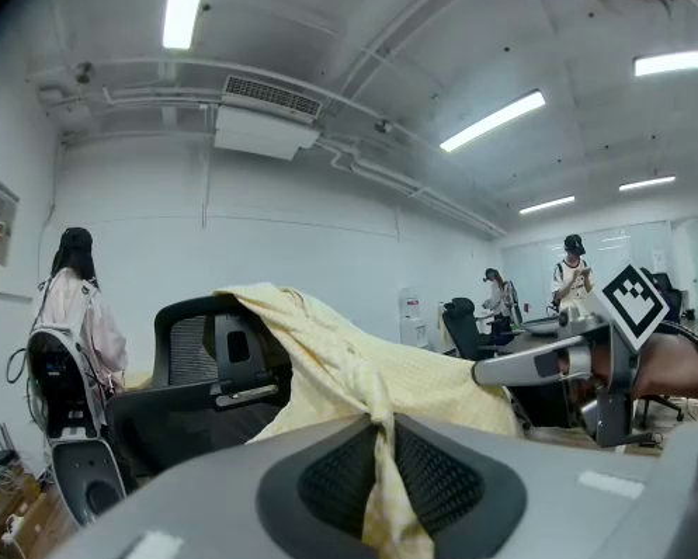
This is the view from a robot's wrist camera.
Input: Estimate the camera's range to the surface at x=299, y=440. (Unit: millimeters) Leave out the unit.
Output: 72
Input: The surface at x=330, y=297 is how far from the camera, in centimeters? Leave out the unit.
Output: 258
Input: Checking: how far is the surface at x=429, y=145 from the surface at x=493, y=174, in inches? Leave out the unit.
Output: 104
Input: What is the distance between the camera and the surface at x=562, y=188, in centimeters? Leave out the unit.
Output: 347
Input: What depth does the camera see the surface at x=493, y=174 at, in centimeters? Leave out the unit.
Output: 377
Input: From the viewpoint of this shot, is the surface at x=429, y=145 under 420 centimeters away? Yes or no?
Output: Yes
